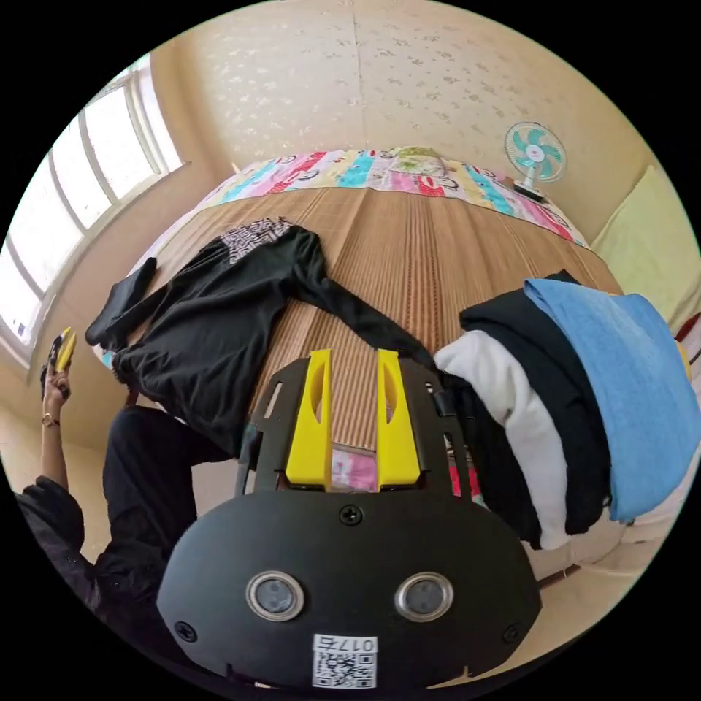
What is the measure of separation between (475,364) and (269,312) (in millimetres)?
361

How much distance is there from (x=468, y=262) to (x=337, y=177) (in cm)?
76.9

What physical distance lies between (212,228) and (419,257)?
815 millimetres

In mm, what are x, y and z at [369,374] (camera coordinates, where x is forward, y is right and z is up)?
(321, 28, -23)

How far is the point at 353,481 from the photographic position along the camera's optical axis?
0.280 meters

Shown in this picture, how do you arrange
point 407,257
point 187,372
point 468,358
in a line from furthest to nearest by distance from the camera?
point 407,257, point 187,372, point 468,358

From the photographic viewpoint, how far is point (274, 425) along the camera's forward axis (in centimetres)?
7.5

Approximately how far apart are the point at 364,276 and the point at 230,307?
0.298m

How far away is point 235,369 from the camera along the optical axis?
0.324 metres

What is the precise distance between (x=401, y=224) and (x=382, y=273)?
23.7cm

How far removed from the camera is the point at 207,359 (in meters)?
0.340

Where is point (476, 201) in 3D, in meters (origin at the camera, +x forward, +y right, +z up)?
(0.612, 0.525, 0.662)

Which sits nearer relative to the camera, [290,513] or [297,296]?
[290,513]

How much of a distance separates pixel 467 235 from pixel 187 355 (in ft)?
2.587

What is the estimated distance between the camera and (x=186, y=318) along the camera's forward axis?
38.9 centimetres

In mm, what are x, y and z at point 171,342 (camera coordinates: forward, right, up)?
(366, -413, 39)

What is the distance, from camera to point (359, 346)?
346mm

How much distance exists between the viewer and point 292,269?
0.420 m

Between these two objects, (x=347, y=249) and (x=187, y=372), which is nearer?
(x=187, y=372)

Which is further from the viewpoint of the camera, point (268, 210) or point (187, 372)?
point (268, 210)

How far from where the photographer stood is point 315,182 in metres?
0.724

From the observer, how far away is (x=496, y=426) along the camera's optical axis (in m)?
0.221

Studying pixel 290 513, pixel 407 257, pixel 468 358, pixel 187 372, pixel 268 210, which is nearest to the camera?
pixel 290 513
